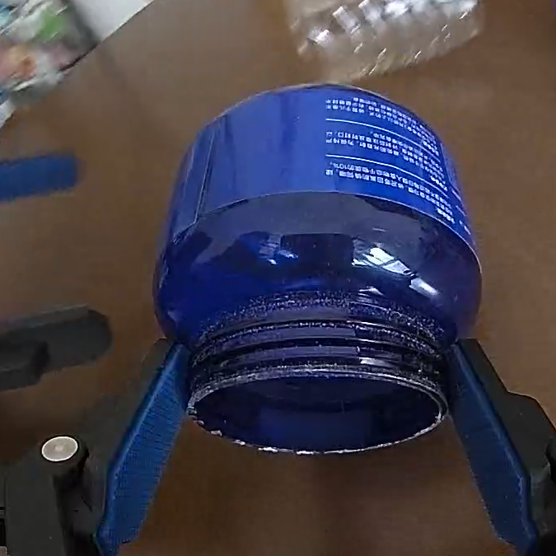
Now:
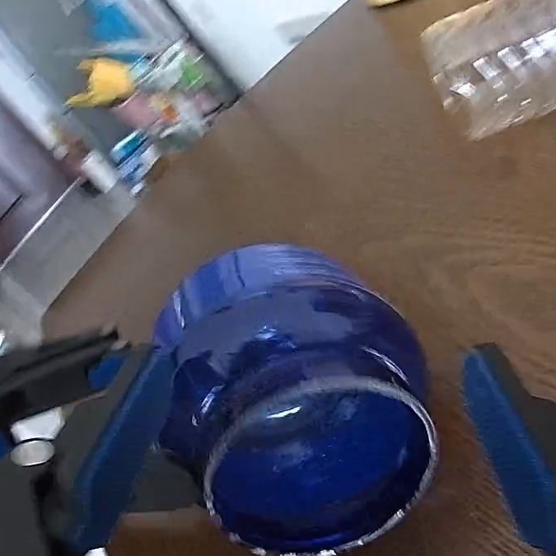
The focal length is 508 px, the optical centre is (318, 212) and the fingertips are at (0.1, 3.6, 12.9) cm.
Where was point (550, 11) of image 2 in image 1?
out of view
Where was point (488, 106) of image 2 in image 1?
[344, 56]
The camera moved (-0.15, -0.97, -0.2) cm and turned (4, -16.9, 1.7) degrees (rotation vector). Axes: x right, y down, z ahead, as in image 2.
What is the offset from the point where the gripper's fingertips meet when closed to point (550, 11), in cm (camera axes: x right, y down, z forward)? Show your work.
Same point in image 1: out of view, so can't triangulate
Estimated depth ≈ 20.9 cm
Right of the camera ≈ 11.0 cm
Down from the camera ≈ -9.6 cm
From the fingertips = (right, down, depth) − fingertips = (11.0, -9.6, 20.9) − (0.1, 3.6, 12.9) = (10.9, -13.2, 8.0) cm
Is that point where the fingertips would close? no
